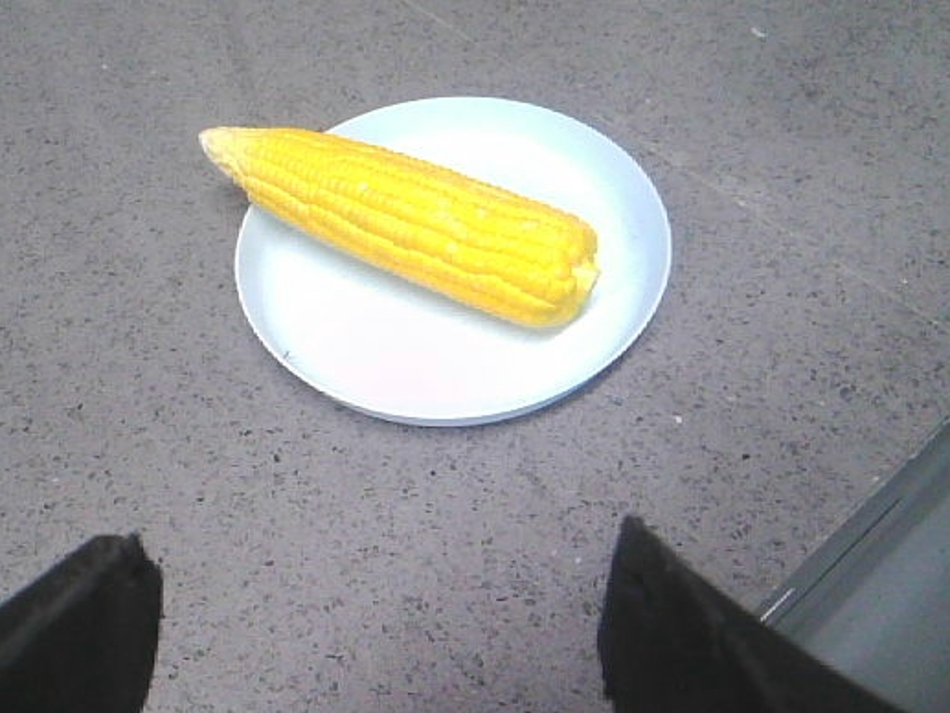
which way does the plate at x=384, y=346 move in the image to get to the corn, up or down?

up

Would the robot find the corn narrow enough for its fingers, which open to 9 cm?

yes

